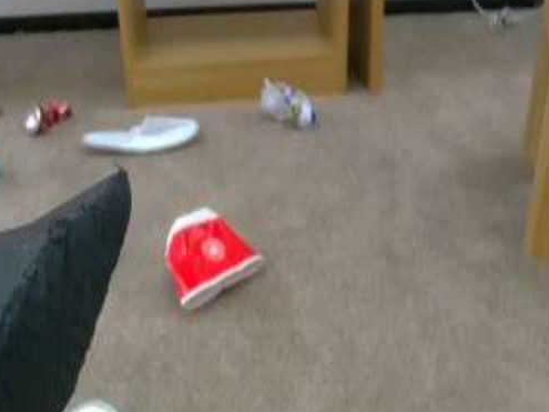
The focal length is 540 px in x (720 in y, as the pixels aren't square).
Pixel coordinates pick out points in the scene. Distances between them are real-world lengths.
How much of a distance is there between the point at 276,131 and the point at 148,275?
0.50 meters

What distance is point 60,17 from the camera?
76.24 inches

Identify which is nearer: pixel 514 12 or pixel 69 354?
pixel 69 354

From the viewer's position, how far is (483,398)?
0.70 metres

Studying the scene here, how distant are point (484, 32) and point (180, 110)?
1.13m

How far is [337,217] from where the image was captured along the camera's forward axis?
102.4 cm

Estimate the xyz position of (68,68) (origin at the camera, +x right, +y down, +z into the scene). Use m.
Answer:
(-0.625, -0.316, 1.658)

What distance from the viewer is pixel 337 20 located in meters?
1.40

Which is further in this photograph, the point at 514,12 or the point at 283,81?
the point at 514,12

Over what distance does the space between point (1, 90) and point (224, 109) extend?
2.126 ft

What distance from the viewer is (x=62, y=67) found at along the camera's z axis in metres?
1.66

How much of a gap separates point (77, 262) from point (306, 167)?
3.544 feet

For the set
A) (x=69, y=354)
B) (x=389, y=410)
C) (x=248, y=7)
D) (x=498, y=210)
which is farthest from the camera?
(x=248, y=7)

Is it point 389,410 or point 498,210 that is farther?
point 498,210

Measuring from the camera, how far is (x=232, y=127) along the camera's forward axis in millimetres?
1325

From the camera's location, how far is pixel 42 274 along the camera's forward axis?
3.46 inches

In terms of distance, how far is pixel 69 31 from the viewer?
75.54 inches

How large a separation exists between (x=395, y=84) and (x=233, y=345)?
0.92m

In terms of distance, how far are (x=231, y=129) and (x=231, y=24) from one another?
425 mm

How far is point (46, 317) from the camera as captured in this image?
90 millimetres

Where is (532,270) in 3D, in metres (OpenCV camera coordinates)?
(0.445, 0.083, 0.892)

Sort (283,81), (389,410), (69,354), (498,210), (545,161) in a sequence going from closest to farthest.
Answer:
(69,354), (389,410), (545,161), (498,210), (283,81)

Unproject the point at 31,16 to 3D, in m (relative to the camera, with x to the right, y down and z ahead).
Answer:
(-0.856, -0.506, 1.929)
